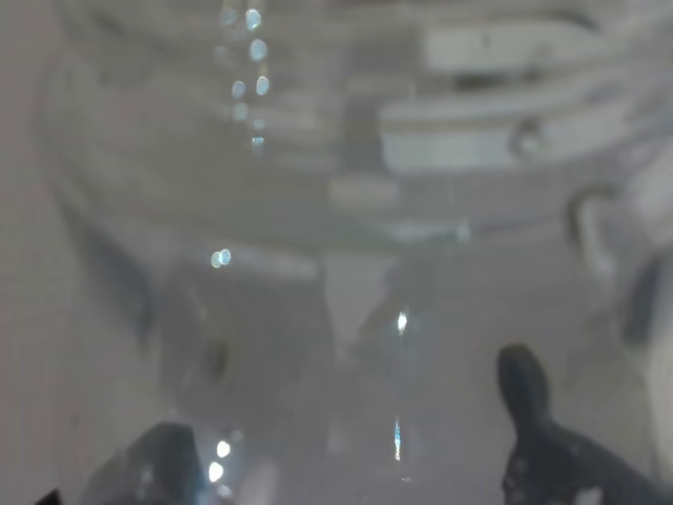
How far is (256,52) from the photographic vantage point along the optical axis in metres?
0.24

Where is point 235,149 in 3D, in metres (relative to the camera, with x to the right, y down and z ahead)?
(-0.035, -0.034, 0.224)

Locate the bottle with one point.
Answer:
(338, 209)

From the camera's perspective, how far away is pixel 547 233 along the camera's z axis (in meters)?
0.22

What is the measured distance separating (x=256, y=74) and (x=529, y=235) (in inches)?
4.49

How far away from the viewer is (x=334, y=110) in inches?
9.25

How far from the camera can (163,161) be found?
0.22 meters

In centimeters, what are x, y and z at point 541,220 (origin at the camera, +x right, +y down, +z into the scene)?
(7.0, -0.9, 21.8)

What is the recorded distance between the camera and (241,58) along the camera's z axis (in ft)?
0.78

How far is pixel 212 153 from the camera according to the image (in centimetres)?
22.2

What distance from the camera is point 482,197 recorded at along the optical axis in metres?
0.22

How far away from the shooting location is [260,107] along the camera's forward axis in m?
0.23

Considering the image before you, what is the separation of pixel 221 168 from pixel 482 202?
9.0 cm
